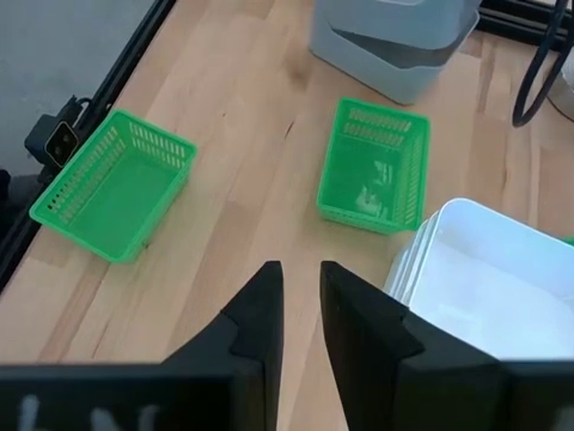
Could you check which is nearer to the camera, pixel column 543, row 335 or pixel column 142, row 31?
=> pixel column 543, row 335
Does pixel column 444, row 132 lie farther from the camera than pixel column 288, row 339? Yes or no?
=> Yes
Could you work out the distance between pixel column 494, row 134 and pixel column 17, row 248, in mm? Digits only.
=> 629
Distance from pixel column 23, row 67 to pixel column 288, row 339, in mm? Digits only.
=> 1696
